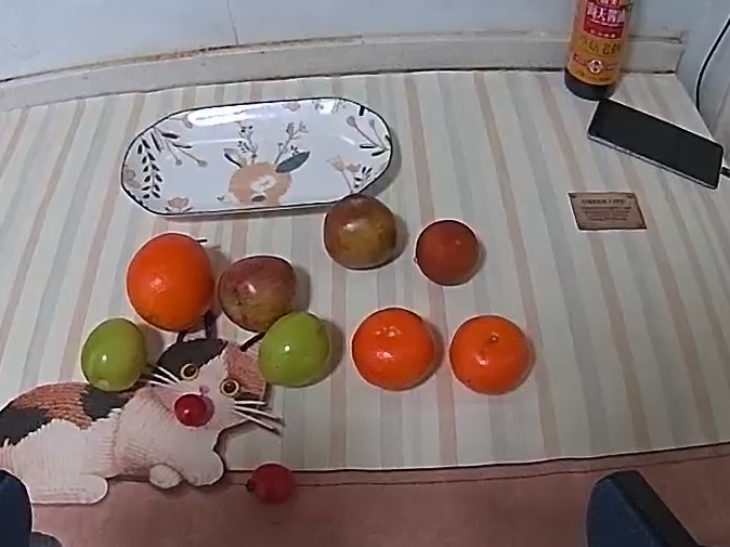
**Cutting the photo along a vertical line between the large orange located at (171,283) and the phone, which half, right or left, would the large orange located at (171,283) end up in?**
Left

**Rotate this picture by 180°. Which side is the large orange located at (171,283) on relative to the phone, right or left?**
Right

